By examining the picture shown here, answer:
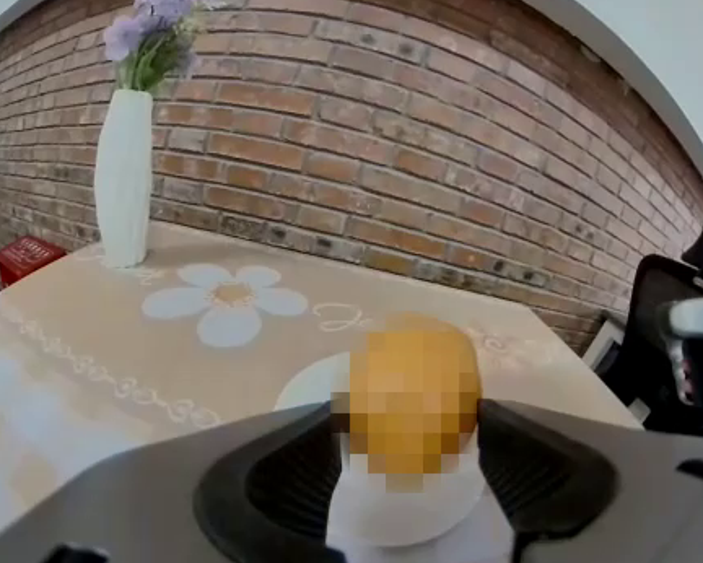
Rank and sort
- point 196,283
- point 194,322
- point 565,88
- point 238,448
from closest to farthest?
point 238,448
point 194,322
point 196,283
point 565,88

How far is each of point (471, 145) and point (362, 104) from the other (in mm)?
258

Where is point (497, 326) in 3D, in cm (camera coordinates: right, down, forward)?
(23.1, 7.4, 34.5)

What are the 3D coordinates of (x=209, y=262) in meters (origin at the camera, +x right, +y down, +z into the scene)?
(-0.209, -0.027, 0.352)

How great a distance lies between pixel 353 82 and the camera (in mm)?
444

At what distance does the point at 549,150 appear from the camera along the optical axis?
0.440 m

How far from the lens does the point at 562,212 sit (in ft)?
1.628

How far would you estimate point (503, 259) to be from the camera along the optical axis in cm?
56.9

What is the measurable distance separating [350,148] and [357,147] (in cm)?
1.4

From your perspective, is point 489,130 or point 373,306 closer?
point 373,306

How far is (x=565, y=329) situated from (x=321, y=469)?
95.0cm

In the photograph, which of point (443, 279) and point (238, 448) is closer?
point (238, 448)

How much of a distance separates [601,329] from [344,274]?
91.9 centimetres

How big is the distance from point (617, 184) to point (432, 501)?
2.968 ft

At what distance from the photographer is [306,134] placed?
19.59 inches

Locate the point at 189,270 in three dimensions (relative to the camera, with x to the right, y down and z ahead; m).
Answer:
(-0.219, -0.014, 0.319)

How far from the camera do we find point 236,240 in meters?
0.453

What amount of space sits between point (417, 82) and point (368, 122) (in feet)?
0.459

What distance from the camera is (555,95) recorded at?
380 millimetres

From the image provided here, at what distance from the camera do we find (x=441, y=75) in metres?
0.414

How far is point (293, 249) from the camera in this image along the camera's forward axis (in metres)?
0.606

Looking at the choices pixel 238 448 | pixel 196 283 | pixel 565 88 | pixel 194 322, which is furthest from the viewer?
pixel 565 88

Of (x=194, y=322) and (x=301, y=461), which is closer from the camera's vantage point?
(x=301, y=461)
